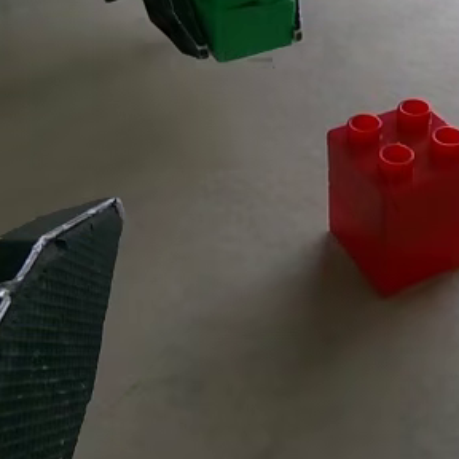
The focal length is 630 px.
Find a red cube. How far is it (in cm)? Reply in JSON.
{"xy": [405, 169], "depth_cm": 15.4}
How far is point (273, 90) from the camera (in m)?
0.26
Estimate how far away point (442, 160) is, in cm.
15.8
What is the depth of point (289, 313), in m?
0.17
